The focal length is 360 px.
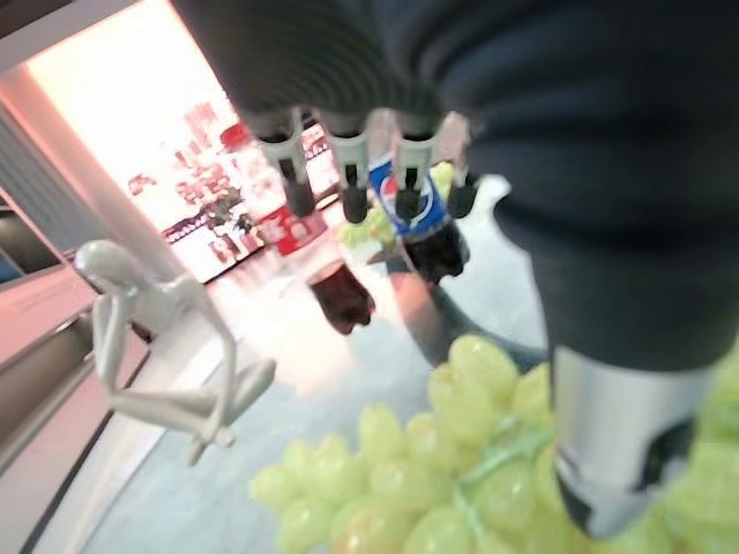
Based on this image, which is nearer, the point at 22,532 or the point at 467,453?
the point at 467,453

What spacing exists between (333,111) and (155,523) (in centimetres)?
34.7

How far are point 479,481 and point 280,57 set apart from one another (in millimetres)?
127

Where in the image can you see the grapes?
[452, 486]

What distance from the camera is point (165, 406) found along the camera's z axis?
327 mm

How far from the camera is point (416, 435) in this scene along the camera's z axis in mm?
134

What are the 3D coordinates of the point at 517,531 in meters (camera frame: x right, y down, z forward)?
(0.042, 0.068, 0.106)

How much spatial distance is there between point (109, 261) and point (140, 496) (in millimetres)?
212

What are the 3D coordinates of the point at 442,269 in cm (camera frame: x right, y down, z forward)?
(6.8, -2.9, 35.8)

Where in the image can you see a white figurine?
(161, 336)

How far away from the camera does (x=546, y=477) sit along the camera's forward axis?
0.361ft

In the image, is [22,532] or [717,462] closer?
[717,462]

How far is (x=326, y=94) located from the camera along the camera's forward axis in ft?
0.256

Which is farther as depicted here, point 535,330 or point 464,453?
point 535,330

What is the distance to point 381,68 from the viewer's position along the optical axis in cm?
7.0

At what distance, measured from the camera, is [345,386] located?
31.5cm

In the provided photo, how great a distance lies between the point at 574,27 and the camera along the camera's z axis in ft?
0.126

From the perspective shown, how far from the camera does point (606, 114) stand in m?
0.042

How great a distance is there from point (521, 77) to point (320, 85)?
0.046 metres
